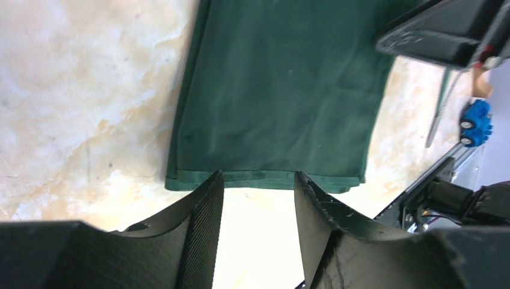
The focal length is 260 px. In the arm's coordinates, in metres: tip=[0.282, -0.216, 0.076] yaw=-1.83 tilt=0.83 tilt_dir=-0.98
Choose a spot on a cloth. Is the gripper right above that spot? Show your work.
Cloth: pixel (287, 69)
Where the gripper would land: (210, 151)
Gap right in the image ≈ 0.073 m
Gap up in the image ≈ 0.060 m
Image right, in the arm's axes = (cos(yaw), sin(yaw)) = (cos(-1.83), sin(-1.83)) = (-0.256, -0.967)
Image up, in the arm's axes = (-sin(yaw), cos(yaw)) = (0.967, -0.256)
Move = gap right × image right + gap up × image up = 0.073 × (-0.256, -0.967) + 0.060 × (0.967, -0.256) = (0.039, -0.086) m
New position = tip + move = (0.282, -0.216) + (0.039, -0.086) = (0.321, -0.302) m
Length of the move = √(0.039² + (-0.086)²) = 0.094 m
Lined up (within 0.02 m)? 0.094 ≥ 0.02, so no
